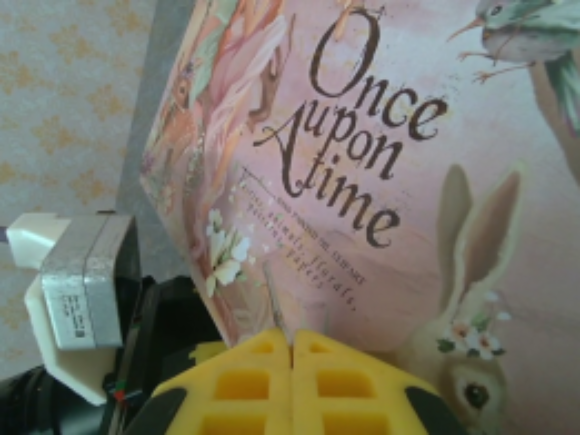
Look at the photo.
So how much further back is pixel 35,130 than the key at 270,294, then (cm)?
about 41.3 centimeters
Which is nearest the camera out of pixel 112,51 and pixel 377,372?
pixel 377,372
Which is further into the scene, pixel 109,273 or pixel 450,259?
pixel 109,273
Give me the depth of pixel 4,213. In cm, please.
about 52.4 centimeters
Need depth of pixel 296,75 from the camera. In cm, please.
about 12.2 centimeters
